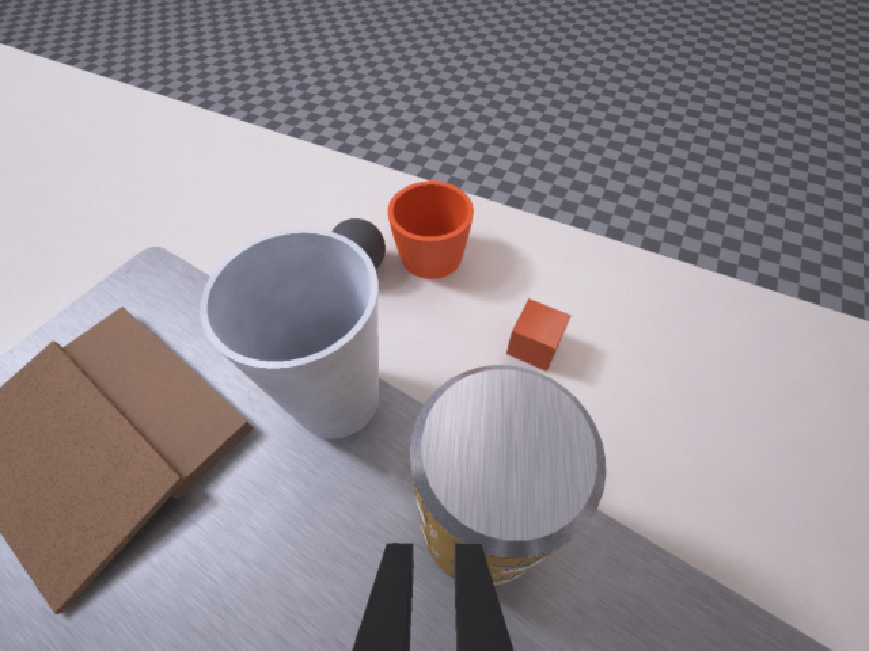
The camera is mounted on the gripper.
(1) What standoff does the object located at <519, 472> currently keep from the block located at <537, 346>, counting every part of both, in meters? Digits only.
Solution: 0.07
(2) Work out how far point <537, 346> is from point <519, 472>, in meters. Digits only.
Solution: 0.15
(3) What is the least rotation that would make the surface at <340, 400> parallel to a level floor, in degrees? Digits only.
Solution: 84
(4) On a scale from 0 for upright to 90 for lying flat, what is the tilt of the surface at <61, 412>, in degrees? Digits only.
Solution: 80
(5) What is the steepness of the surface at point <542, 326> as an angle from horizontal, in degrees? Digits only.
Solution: 0
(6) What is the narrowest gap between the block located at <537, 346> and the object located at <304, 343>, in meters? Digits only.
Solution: 0.09
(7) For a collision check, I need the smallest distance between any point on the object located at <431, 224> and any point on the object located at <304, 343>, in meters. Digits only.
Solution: 0.08
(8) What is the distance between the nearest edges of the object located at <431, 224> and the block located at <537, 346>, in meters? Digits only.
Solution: 0.06
